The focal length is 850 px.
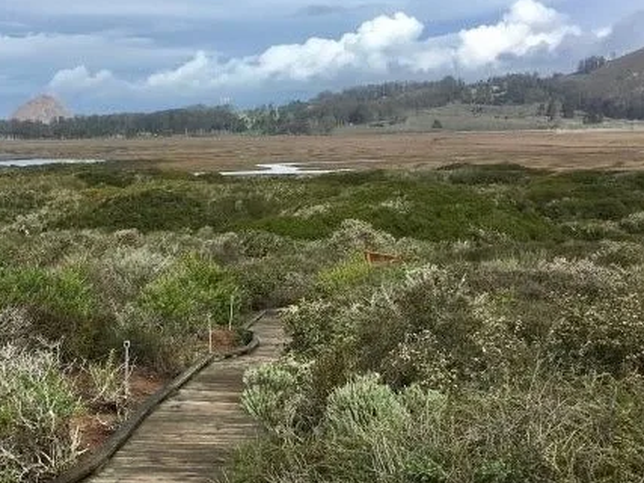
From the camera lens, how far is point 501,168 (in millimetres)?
58384

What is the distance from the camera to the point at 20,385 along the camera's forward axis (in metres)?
7.03

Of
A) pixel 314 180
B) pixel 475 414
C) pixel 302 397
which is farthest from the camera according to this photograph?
pixel 314 180

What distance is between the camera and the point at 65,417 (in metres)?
7.43

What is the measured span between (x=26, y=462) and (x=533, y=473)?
414 cm

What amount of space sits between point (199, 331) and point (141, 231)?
622 inches

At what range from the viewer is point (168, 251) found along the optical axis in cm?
2054

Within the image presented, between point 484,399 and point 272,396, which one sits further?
point 272,396

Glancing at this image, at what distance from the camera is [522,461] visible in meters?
4.61

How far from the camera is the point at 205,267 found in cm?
1525

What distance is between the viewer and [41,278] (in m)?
10.5

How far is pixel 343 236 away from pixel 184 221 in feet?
27.0

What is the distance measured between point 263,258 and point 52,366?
12.6m

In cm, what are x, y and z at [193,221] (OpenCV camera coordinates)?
(-453, -72, 2969)

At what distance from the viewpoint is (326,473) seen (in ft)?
17.8

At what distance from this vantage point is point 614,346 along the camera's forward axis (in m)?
7.67

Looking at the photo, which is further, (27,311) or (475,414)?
(27,311)

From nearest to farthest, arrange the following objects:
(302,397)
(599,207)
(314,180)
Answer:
(302,397), (599,207), (314,180)

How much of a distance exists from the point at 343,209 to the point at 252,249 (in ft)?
20.6

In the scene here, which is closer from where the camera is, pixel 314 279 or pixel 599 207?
pixel 314 279

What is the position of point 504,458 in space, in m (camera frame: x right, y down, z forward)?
(0.96, 1.15, 4.66)

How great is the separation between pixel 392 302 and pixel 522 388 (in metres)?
2.32

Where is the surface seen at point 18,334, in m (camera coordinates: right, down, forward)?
(-3.42, 1.05, 9.32)
